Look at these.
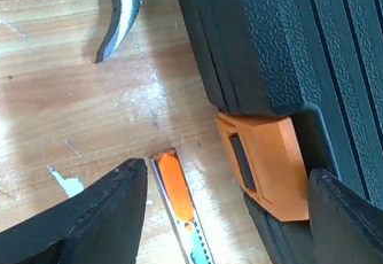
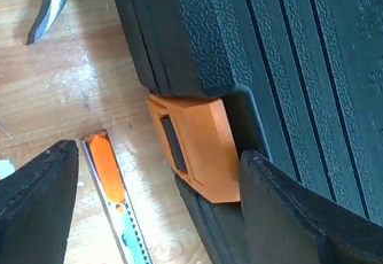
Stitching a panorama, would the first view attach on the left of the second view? yes
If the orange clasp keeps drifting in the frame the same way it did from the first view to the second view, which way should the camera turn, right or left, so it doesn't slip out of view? left
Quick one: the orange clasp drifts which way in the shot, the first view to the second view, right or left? left
